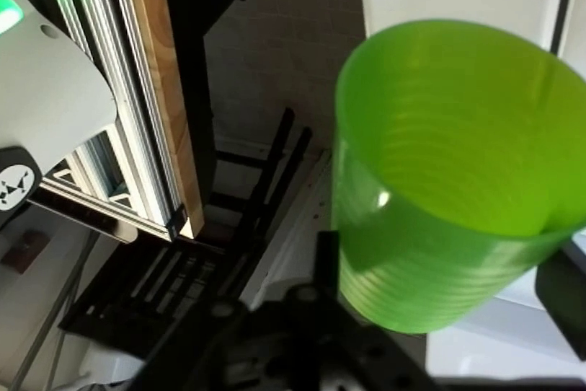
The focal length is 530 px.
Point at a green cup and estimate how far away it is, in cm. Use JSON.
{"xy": [475, 164], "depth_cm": 18.0}
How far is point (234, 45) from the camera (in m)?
1.639
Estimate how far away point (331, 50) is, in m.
1.520
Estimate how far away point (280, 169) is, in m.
1.786
